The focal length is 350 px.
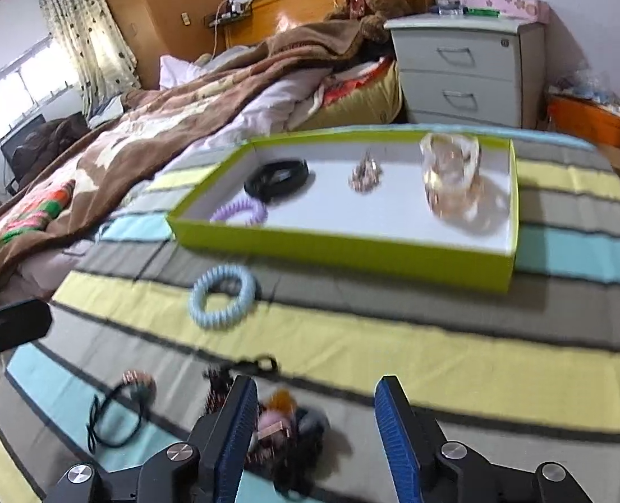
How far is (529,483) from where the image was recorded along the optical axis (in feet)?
0.188

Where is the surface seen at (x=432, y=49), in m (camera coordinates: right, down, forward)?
(0.338, -0.589, 0.817)

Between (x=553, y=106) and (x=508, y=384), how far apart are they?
1.098 meters

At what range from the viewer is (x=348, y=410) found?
15.5 centimetres

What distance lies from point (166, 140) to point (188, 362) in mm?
756

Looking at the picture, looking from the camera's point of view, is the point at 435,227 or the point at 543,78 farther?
the point at 543,78

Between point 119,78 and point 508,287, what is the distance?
2935 millimetres

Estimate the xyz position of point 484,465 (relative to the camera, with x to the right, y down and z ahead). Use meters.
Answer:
(0.042, 0.049, 0.062)

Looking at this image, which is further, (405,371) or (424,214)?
(424,214)

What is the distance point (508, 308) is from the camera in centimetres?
17.1

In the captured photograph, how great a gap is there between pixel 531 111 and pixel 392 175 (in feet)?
2.864

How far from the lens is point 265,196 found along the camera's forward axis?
308mm

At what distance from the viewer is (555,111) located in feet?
2.687

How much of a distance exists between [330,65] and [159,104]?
2.967 feet

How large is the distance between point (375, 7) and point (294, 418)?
1211 millimetres

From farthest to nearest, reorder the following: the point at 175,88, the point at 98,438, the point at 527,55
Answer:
the point at 175,88 → the point at 527,55 → the point at 98,438

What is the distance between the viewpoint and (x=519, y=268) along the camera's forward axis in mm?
189

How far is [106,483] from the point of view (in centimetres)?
5.9

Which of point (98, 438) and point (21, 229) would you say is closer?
point (98, 438)

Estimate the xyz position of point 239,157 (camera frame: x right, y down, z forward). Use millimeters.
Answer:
(-76, -105, 367)

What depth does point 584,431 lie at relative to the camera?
0.106 metres

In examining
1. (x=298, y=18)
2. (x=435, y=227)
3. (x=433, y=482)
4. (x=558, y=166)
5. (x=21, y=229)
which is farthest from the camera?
(x=298, y=18)

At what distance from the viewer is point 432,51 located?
821 millimetres
